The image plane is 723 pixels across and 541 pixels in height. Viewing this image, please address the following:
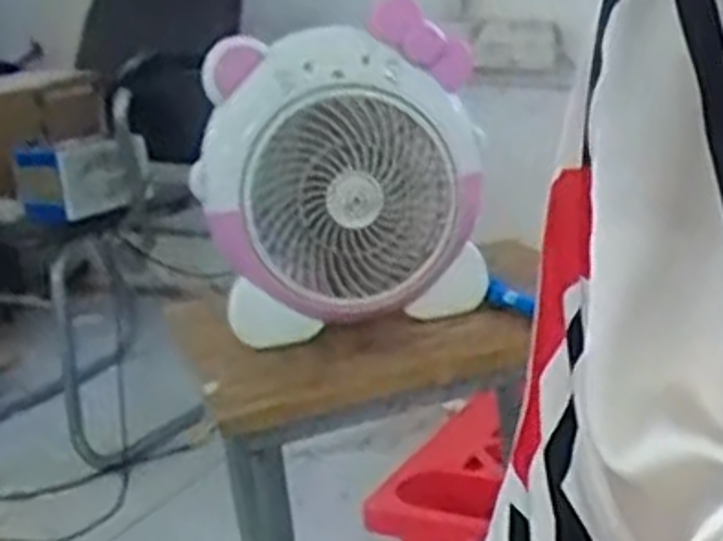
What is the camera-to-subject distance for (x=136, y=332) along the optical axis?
250.2 cm

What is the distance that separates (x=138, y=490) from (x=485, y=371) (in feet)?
3.395

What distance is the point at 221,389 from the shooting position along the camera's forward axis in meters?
0.904

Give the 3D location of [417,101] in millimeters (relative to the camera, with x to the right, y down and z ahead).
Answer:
(50, -150, 982)

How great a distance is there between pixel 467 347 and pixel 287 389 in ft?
0.523

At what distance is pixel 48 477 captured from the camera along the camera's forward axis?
1.930m

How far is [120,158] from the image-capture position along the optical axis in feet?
6.056

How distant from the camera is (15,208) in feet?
6.356

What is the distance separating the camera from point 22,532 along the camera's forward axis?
1.766 meters

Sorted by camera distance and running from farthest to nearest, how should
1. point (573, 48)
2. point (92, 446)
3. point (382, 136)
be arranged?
point (573, 48), point (92, 446), point (382, 136)

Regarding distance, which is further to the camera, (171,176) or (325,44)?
(171,176)

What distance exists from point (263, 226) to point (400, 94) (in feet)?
0.551

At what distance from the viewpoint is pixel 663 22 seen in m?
0.253

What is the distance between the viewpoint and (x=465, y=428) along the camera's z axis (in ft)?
5.140

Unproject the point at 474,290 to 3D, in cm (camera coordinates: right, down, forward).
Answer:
(10.7, 1.9, 104.1)

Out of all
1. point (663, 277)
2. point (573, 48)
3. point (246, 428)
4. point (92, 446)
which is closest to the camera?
point (663, 277)

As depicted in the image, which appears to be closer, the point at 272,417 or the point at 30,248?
the point at 272,417

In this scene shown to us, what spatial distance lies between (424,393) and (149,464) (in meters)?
1.114

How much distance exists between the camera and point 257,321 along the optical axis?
37.97 inches

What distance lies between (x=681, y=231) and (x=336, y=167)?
70.6 cm

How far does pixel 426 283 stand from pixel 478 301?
6.4 centimetres

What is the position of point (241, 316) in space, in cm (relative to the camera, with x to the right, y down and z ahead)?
(-10.4, 4.0, 95.5)

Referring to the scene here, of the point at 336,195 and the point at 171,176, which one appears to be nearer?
the point at 336,195
